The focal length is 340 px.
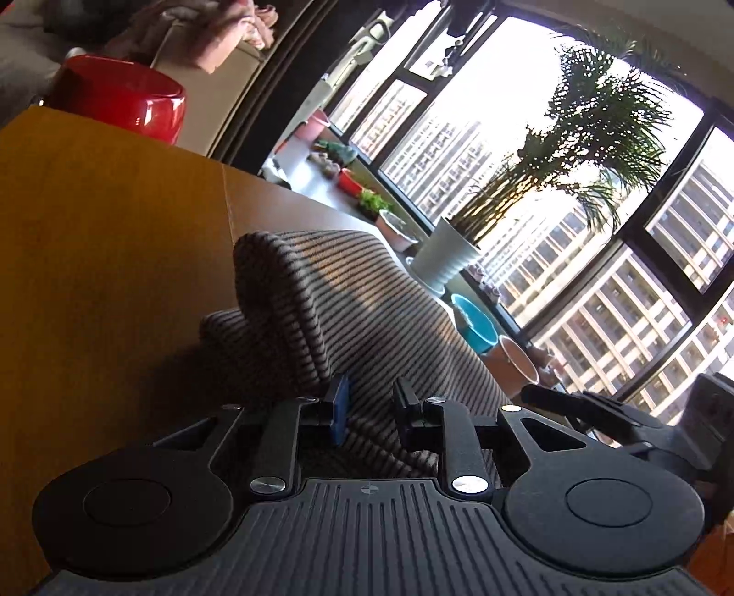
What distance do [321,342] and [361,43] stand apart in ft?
5.977

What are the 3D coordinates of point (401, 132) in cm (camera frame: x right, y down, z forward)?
(29.6, -152.3, 280.0)

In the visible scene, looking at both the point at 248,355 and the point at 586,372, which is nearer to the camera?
the point at 248,355

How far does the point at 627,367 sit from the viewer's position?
149.8 centimetres

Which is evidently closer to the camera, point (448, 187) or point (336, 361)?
point (336, 361)

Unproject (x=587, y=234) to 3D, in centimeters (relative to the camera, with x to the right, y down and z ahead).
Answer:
(128.9, -40.2, 169.0)

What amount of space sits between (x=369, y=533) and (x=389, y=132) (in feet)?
10.915

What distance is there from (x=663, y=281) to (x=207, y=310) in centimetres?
204.9

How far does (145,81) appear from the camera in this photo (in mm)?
343

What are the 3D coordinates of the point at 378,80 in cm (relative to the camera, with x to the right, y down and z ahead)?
(11.3, -237.3, 311.8)

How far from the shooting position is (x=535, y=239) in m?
1.933

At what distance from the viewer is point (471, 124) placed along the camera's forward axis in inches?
92.08

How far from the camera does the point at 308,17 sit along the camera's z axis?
68.3 cm

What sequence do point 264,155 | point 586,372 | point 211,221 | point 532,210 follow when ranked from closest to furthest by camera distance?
point 211,221 < point 264,155 < point 586,372 < point 532,210

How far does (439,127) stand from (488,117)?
457mm

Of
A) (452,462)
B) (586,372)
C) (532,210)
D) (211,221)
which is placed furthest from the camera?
(532,210)

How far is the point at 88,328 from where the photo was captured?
5.17 inches

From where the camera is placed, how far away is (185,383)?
0.504 feet

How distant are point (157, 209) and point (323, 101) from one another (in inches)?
62.94

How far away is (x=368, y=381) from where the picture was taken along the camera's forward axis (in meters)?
0.147

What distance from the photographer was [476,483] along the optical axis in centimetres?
6.1

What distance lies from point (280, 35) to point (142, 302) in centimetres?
89.7

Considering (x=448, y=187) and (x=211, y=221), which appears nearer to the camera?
(x=211, y=221)
